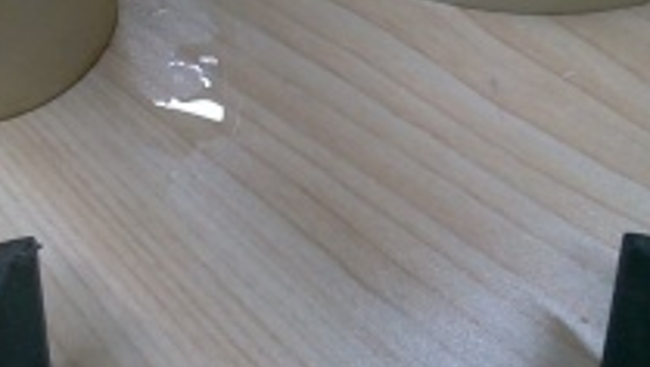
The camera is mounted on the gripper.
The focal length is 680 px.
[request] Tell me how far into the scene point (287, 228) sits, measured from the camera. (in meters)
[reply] 0.113 m
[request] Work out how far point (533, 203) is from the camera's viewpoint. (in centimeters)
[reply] 11.9 cm
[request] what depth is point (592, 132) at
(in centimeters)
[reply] 12.8 cm
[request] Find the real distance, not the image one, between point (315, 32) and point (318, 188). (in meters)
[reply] 0.036 m
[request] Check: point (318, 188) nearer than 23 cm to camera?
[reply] yes
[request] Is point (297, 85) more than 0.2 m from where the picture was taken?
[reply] no
